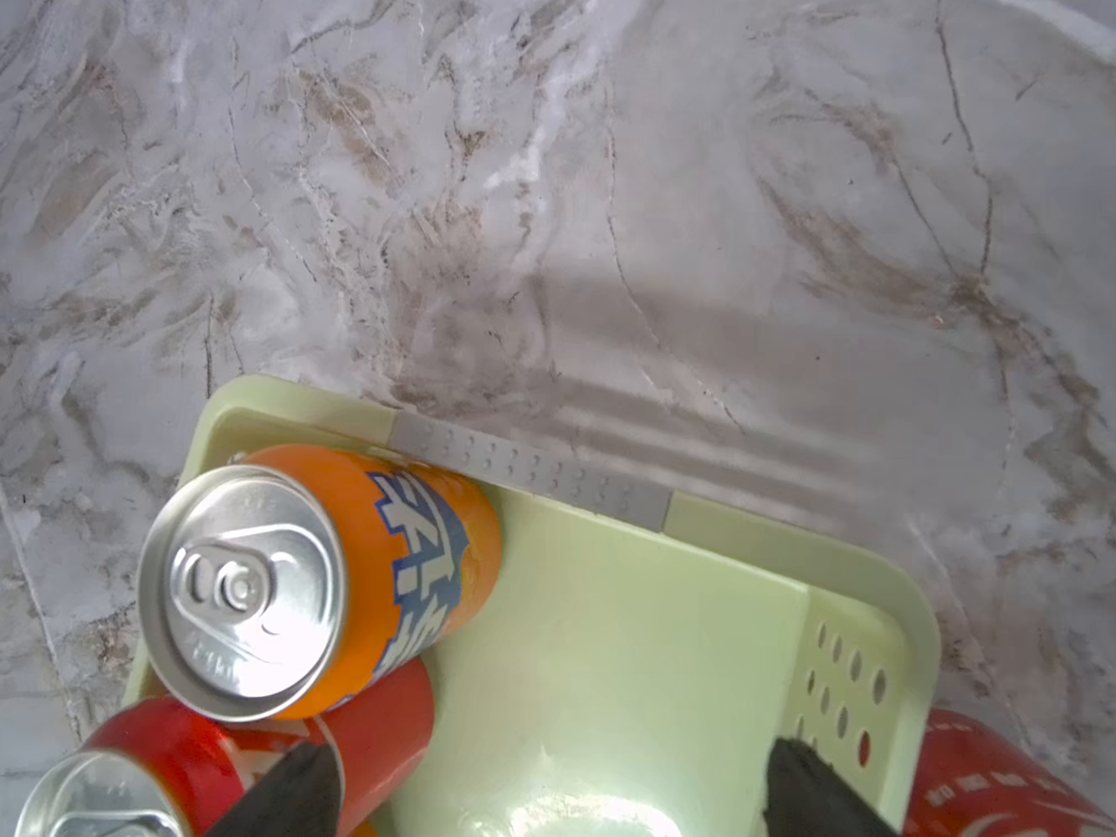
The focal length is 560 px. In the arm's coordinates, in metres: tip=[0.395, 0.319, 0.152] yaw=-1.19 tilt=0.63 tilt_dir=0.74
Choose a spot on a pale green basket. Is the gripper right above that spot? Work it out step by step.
Pale green basket: at (678, 631)
Spot straight below the gripper: (638, 632)
Offset right in the picture ≈ 0.016 m
Offset up in the picture ≈ 0.001 m
Picture right, in the arm's axes = (cos(yaw), sin(yaw)) = (cos(-1.19), sin(-1.19)) = (0.372, -0.928)
Picture up, in the arm's axes = (-sin(yaw), cos(yaw)) = (0.928, 0.372)
Move = offset right · picture right + offset up · picture up = 0.016 · (0.372, -0.928) + 0.001 · (0.928, 0.372) = (0.007, -0.014) m
New position = tip + move = (0.395, 0.319) + (0.007, -0.014) = (0.402, 0.305) m
Length of the move = √(0.007² + (-0.014)²) = 0.016 m
Lined up (within 0.02 m)? 0.016 < 0.02, so yes
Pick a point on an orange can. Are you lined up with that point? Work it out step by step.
Orange can: at (321, 558)
Spot straight below the gripper: (638, 632)
Offset right in the picture ≈ -0.059 m
Offset up in the picture ≈ 0.031 m
Picture right, in the arm's axes = (cos(yaw), sin(yaw)) = (cos(-1.19), sin(-1.19)) = (0.372, -0.928)
Picture up, in the arm's axes = (-sin(yaw), cos(yaw)) = (0.928, 0.372)
Move = offset right · picture right + offset up · picture up = -0.059 · (0.372, -0.928) + 0.031 · (0.928, 0.372) = (0.007, 0.066) m
New position = tip + move = (0.395, 0.319) + (0.007, 0.066) = (0.402, 0.385) m
Length of the move = √(0.007² + 0.066²) = 0.066 m
Lined up (within 0.02 m)? 0.066 ≥ 0.02, so no
